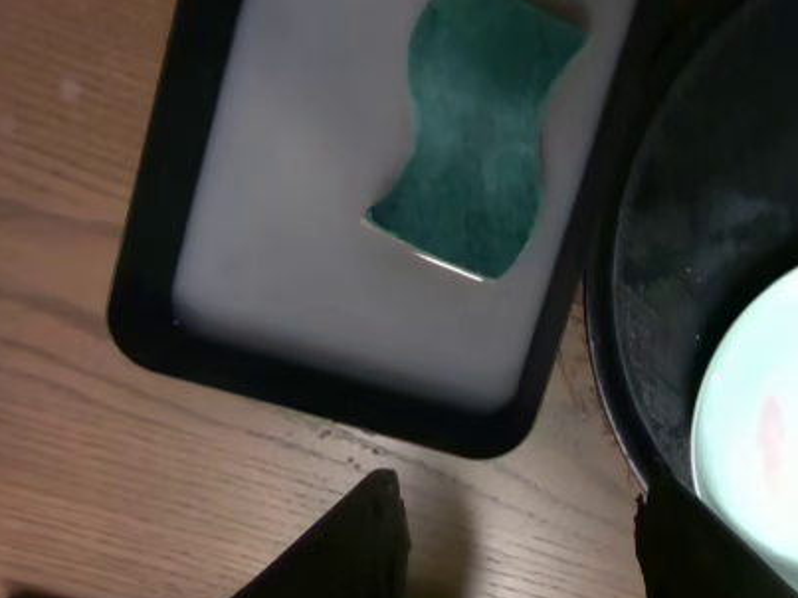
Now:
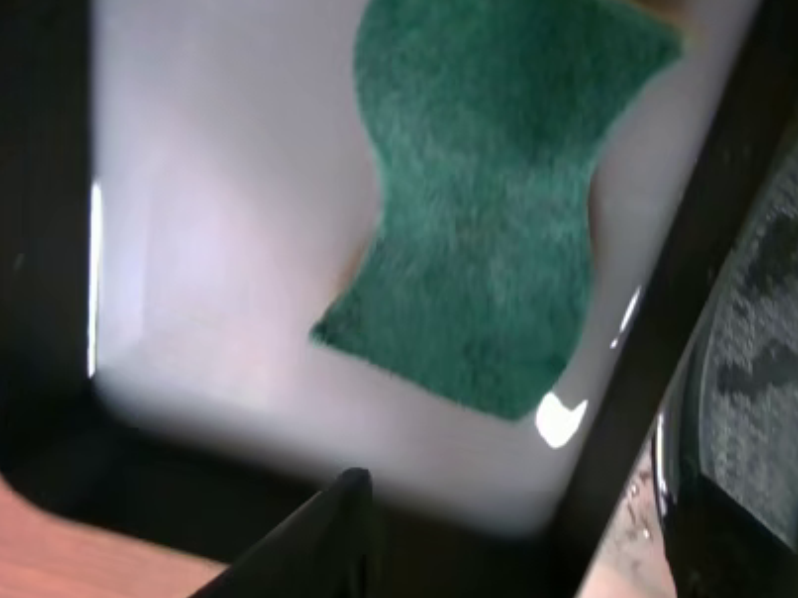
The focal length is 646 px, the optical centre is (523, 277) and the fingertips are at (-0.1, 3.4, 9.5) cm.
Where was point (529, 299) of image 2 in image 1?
[506, 190]
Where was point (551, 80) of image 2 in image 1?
[519, 57]
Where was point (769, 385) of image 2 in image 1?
[656, 275]
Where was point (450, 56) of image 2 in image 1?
[465, 42]
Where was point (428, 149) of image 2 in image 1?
[449, 95]
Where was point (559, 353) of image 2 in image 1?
[523, 229]
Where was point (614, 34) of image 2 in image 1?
[554, 33]
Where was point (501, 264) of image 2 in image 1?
[490, 164]
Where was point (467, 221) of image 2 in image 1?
[471, 136]
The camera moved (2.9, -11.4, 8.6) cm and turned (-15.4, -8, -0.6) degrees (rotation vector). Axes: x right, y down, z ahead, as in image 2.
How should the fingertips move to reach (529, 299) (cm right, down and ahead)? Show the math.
In image 1: (506, 190)
Lens distortion: small
Without the rotation = (506, 190) rotated by (15.4, 8, 0.6) degrees = (601, 1)
Shift in y = 1 − 299 = -298 px
Pixels from centre = 1 − 277 = -276 px
Depth = (focal length × move down − pixels from centre × move ahead) / shift = (646 × (-11.4) − (-276) × 8.6) / (-298) = (-7364.4 − (-2373.6)) / (-298) = -4990.8 / (-298) = 16.7 cm
Right of the camera = (x − centre x) × depth / focal length = (529 − 523) × 16.7 / 646 = 0.2 cm
Down from the camera = (y − centre y) × depth / focal length = (299 − 277) × 16.7 / 646 = 0.6 cm
Offset = (right, down, depth) − fingertips = (0.2, 0.6, 16.7) − (-0.1, 3.4, 9.5) = (0.3, -2.8, 7.2) cm
Between the fingers? no
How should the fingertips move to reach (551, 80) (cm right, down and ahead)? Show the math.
In image 1: (519, 57)
Lens distortion: small
Without the rotation = (519, 57) rotated by (15.4, 8, 0.6) degrees = (620, -166)
Shift in y = -166 − 80 = -246 px
Pixels from centre = -166 − 277 = -443 px
Depth = (focal length × move down − pixels from centre × move ahead) / shift = (646 × (-11.4) − (-443) × 8.6) / (-246) = (-7364.4 − (-3809.8)) / (-246) = -3554.6 / (-246) = 14.4 cm
Right of the camera = (x − centre x) × depth / focal length = (551 − 523) × 14.4 / 646 = 0.6 cm
Down from the camera = (y − centre y) × depth / focal length = (80 − 277) × 14.4 / 646 = -4.4 cm
Offset = (right, down, depth) − fingertips = (0.6, -4.4, 14.4) − (-0.1, 3.4, 9.5) = (0.7, -7.8, 4.9) cm
Between the fingers? no
